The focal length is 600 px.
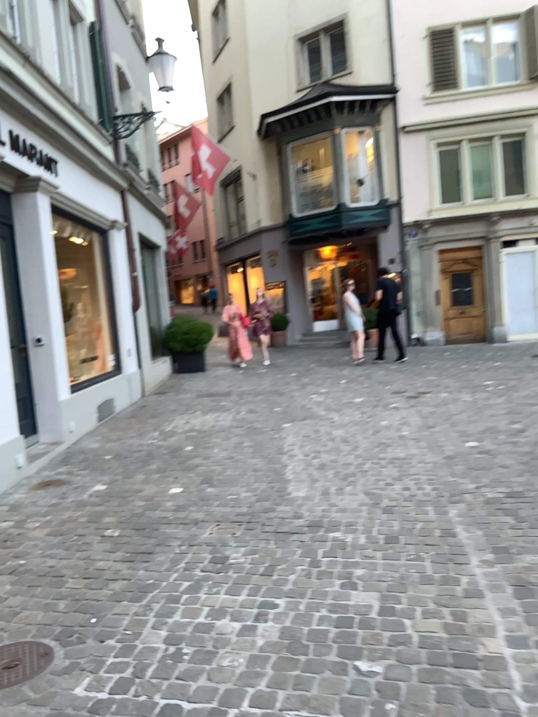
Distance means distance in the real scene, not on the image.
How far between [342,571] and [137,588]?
98 cm

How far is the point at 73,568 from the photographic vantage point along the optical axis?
3.12m

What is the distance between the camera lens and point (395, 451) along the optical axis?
494 cm

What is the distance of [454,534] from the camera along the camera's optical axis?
10.6ft

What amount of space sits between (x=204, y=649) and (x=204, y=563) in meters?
0.76

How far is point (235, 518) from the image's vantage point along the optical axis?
12.1 ft

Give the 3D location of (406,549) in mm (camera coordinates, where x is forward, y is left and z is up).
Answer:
(3105, -715, -1024)

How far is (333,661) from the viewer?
2203mm

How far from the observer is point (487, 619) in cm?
243

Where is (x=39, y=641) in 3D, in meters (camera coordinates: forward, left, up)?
(2.47, 0.94, -1.19)

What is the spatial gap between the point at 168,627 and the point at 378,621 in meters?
0.87

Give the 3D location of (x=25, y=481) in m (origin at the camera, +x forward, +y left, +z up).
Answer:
(4.74, 1.91, -1.03)

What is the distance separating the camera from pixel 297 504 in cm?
386

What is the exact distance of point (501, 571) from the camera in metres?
2.82

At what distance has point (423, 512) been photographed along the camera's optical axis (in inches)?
141
